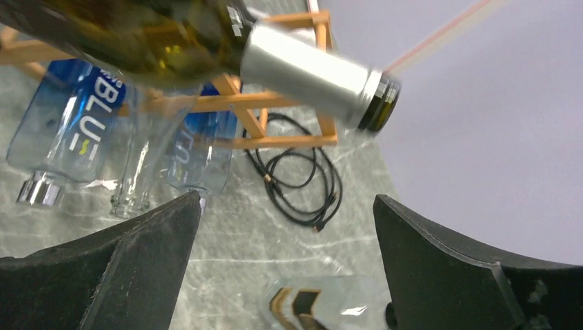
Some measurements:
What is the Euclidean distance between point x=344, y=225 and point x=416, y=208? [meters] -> 0.210 meters
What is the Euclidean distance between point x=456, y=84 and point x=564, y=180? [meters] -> 0.246 meters
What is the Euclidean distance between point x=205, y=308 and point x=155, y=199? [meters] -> 0.169 meters
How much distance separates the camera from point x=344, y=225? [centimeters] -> 60.5 centimeters
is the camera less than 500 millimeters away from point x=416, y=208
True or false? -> False
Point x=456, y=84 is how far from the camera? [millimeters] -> 590 millimeters
